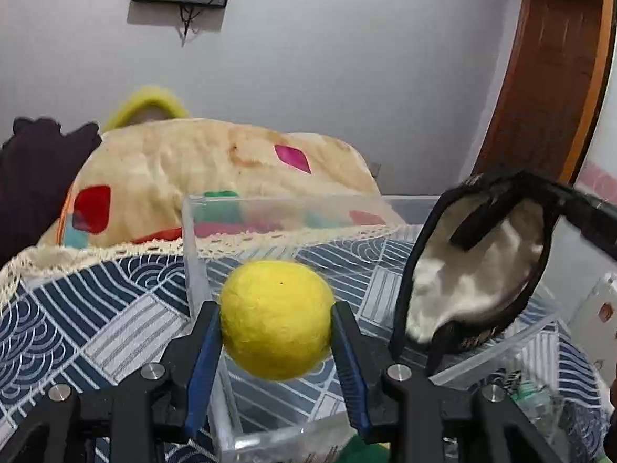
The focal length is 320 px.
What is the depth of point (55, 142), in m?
0.571
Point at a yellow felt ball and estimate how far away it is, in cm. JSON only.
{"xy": [276, 319], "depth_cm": 10.7}
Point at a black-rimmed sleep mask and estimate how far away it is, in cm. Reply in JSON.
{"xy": [472, 269], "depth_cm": 17.8}
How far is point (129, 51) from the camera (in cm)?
112.9
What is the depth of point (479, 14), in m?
1.434
